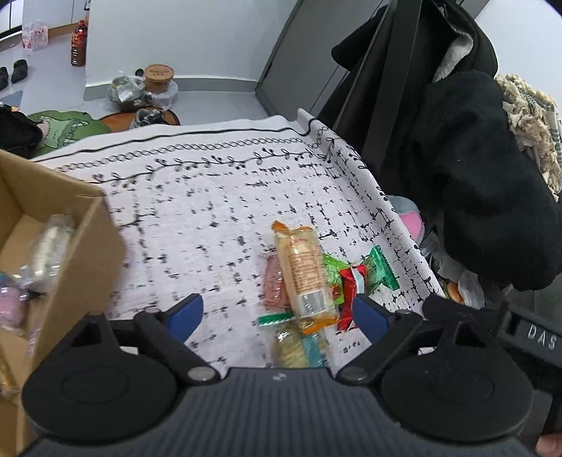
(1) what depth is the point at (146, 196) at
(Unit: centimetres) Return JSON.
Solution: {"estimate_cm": 25.2}
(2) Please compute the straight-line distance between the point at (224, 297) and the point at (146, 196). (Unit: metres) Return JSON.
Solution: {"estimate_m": 0.135}
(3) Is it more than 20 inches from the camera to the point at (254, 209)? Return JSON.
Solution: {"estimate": false}
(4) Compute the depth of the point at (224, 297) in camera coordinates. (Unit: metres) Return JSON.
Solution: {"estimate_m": 0.235}
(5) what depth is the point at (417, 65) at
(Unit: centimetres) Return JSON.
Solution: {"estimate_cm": 25.6}
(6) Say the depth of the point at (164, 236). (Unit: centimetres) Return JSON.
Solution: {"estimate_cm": 23.9}
